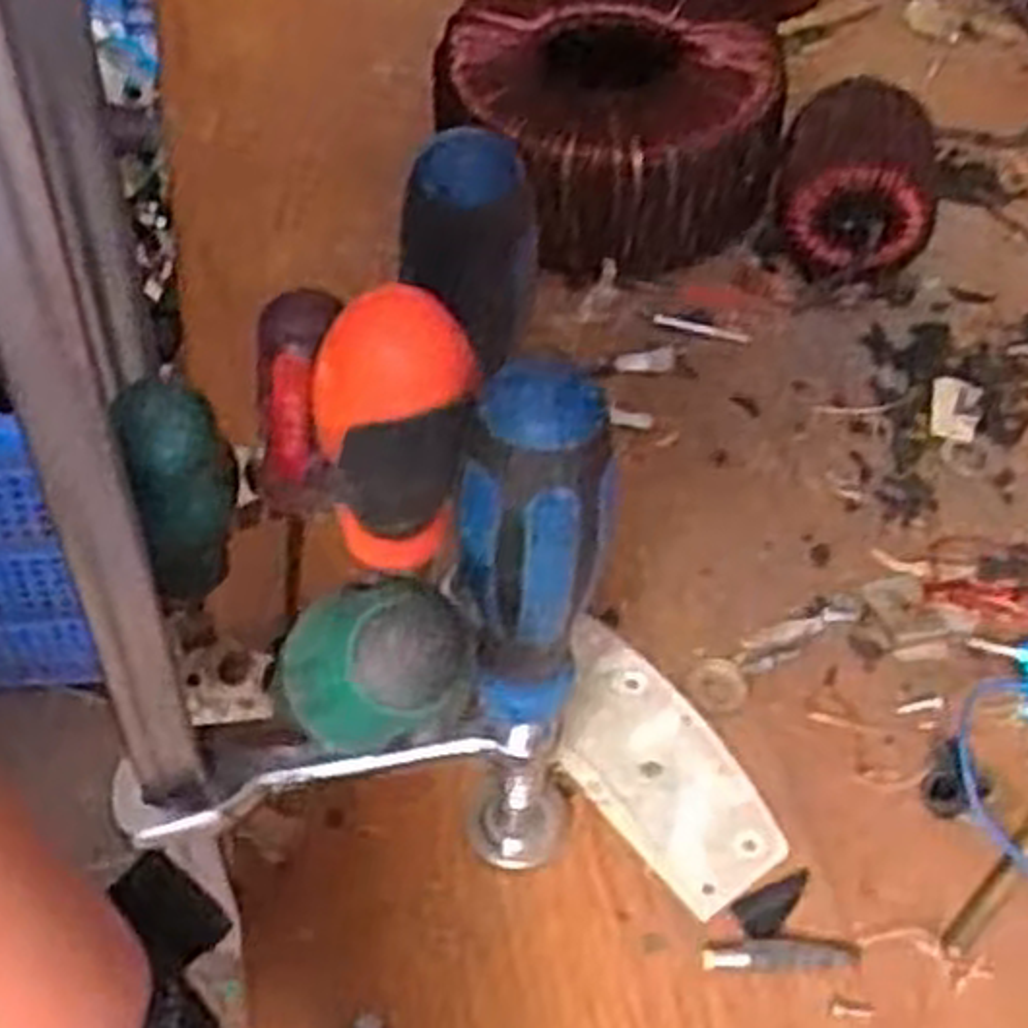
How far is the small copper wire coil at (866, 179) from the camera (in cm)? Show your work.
Endpoints: (856, 76), (856, 281)
Physical size: about 7.9 cm
Apparent size = 281 - 76 = 205 px
Focal length: about 1450 px
Distance from the camera = focal length * physical size / apparent size = 1450 * 7.9 / 205 = 55.9 cm
